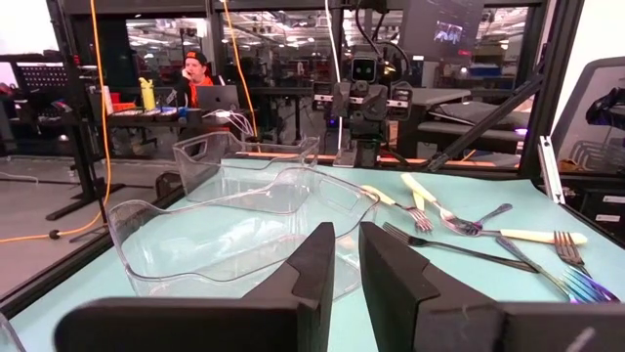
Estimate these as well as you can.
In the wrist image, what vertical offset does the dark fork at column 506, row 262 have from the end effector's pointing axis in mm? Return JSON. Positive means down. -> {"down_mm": 189}
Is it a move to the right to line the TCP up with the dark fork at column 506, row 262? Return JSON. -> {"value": true}
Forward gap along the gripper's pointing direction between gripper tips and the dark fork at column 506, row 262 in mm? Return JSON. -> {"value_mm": 257}
